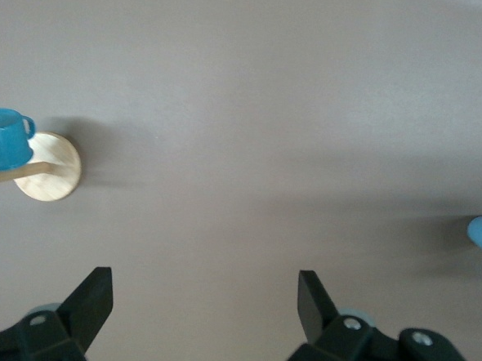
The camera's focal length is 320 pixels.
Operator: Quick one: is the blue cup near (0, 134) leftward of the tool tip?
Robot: Yep.
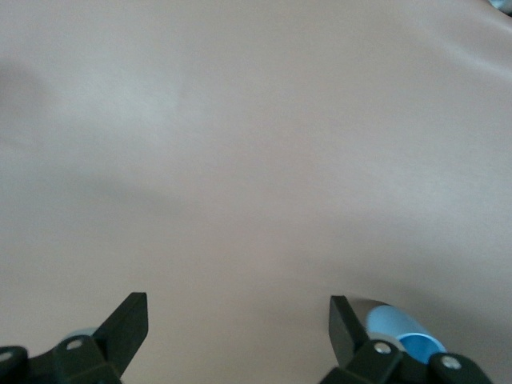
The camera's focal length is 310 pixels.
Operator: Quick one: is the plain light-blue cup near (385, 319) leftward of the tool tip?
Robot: Nope.
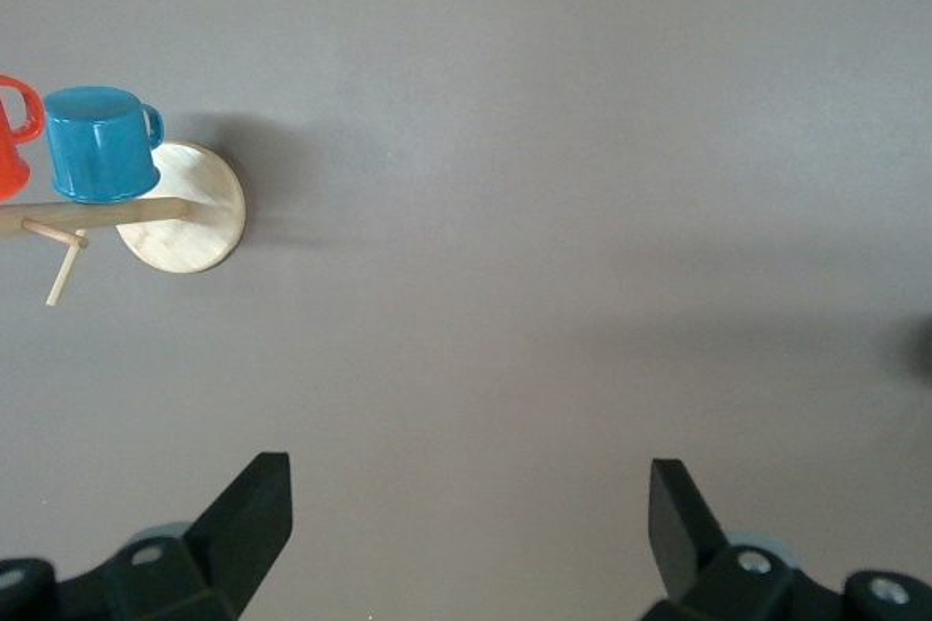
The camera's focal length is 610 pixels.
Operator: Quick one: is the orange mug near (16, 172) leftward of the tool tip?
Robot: Yep.
